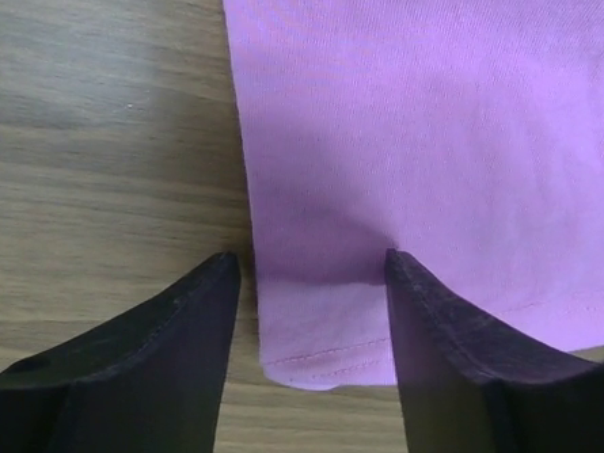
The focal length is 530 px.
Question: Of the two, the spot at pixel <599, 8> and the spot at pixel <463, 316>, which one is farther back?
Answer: spot at pixel <599, 8>

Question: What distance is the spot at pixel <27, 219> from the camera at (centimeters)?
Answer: 14.3

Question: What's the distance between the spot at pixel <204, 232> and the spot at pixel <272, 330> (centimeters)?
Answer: 3.8

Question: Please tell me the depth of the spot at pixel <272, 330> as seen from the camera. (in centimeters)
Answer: 16.4

